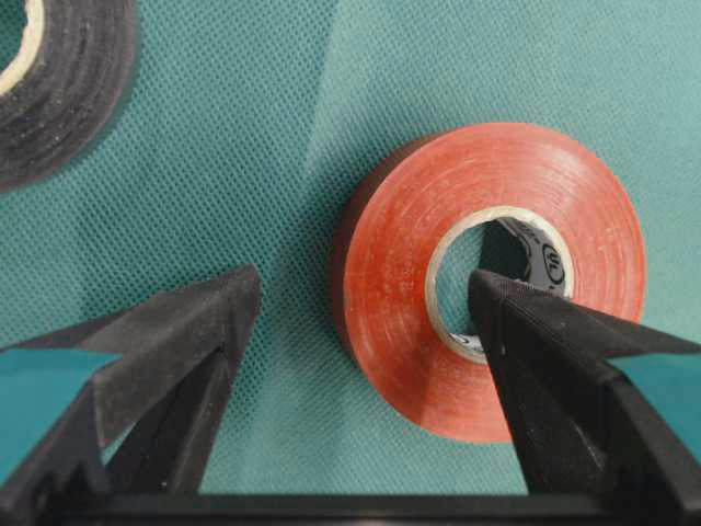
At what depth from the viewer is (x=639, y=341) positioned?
4.15 inches

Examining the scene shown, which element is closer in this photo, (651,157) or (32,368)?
(32,368)

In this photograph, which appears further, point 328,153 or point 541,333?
point 328,153

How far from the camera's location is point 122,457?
12.9cm

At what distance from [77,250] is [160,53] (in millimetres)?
47

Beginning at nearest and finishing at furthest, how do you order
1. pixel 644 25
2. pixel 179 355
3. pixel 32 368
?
pixel 32 368, pixel 179 355, pixel 644 25

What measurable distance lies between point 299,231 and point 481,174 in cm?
4.4

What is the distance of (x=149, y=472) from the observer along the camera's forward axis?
0.415 feet

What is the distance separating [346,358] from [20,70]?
96 millimetres

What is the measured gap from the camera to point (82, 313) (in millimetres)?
156

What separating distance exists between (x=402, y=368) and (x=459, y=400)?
16 millimetres

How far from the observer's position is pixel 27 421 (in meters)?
0.09

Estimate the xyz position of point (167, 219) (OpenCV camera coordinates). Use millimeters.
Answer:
(-39, -9, 157)

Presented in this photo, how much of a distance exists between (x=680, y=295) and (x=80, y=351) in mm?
159

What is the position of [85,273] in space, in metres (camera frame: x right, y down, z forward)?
(-0.056, 0.003, 0.155)

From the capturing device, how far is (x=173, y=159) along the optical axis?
0.16 m

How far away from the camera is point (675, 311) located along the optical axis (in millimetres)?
192

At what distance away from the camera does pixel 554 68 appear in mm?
175

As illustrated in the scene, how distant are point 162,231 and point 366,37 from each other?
0.07 m

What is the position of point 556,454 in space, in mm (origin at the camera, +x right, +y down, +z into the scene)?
(39, 35, 124)

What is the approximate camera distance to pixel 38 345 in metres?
0.11

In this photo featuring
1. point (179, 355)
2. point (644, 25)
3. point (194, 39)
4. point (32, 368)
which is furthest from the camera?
point (644, 25)

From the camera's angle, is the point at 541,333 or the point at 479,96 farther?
the point at 479,96
